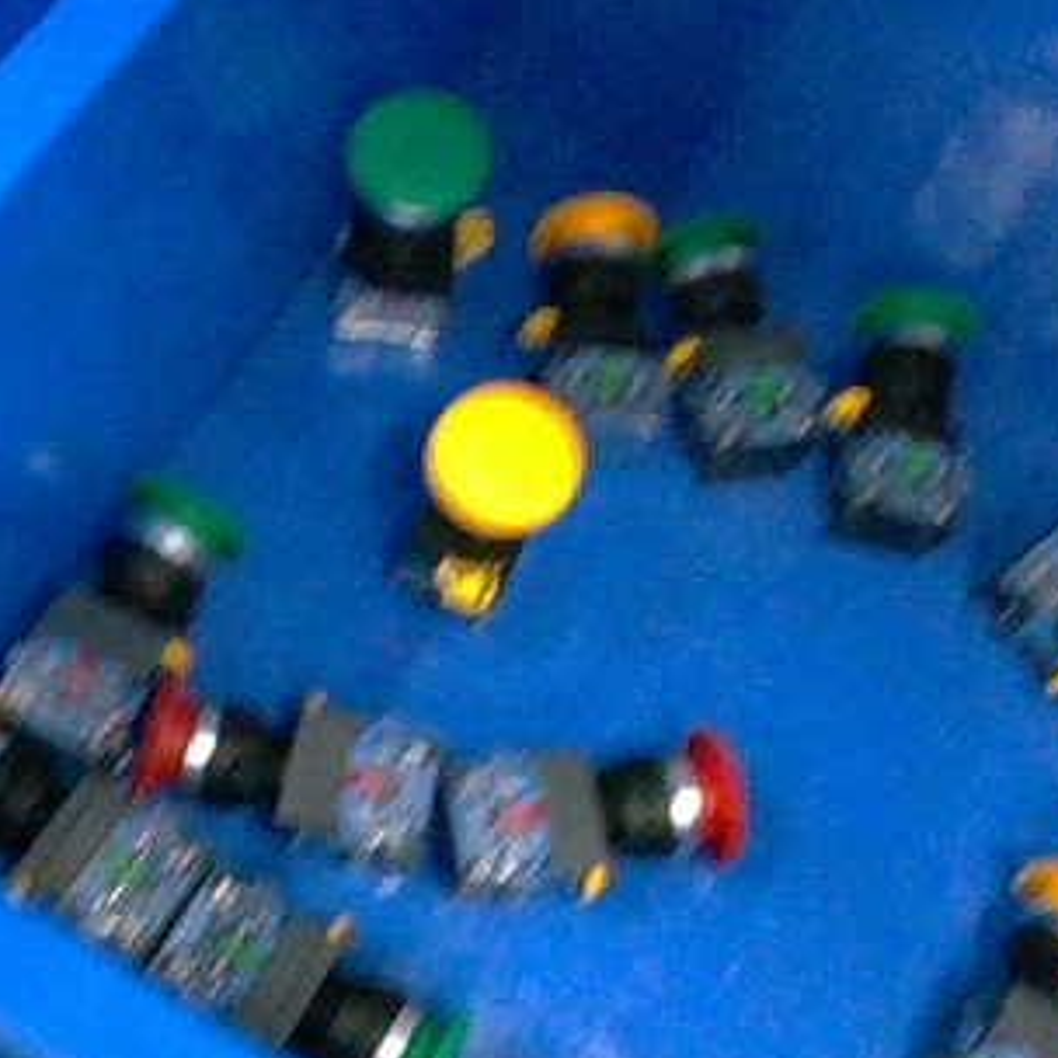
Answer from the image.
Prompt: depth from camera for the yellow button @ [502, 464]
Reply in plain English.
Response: The yellow button @ [502, 464] has a depth from the camera of 13.3 in.

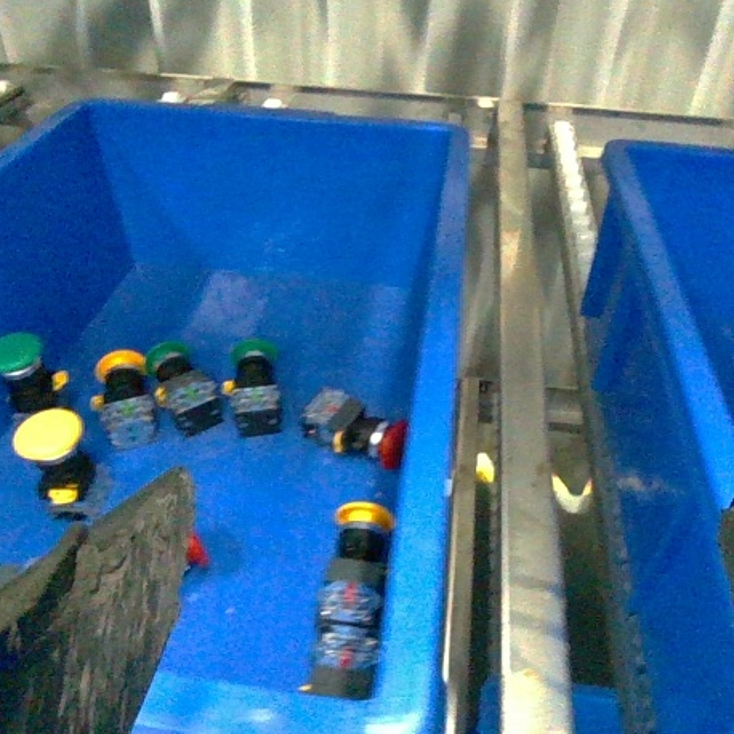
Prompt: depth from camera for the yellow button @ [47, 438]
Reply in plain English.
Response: The yellow button @ [47, 438] has a depth from the camera of 16.0 in.

